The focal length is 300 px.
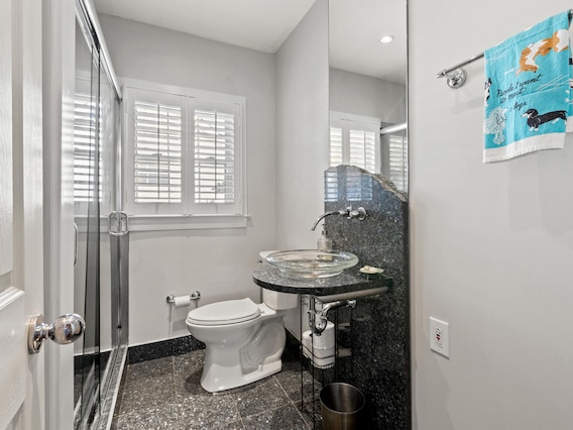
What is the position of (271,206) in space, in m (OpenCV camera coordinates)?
(-0.13, -0.08, 2.71)

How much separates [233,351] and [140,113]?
188cm

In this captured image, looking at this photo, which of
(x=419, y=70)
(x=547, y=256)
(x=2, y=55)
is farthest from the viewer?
(x=419, y=70)

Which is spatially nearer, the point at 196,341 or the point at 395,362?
the point at 395,362

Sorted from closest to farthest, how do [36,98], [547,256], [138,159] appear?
[36,98] → [547,256] → [138,159]

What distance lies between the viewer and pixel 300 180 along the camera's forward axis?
226 centimetres

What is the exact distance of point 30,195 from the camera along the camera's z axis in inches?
21.4

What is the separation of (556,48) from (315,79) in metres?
1.48

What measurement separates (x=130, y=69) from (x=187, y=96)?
43 cm

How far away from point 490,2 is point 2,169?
134 centimetres

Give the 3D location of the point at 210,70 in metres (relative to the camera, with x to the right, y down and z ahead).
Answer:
(-0.64, -1.21, 2.49)

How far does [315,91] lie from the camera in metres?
2.04

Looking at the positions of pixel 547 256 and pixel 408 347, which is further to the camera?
pixel 408 347

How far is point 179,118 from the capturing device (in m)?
2.40

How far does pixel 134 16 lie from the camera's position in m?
2.21

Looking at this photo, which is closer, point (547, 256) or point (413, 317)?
point (547, 256)

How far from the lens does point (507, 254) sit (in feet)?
3.01

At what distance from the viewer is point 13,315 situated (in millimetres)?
475

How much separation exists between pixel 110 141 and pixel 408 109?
70.5 inches

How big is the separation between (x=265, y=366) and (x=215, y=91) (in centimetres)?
220

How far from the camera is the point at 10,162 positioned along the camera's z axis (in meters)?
0.47

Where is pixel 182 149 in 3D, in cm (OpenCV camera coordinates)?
(-85, -53, 241)

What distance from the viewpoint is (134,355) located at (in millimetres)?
2238
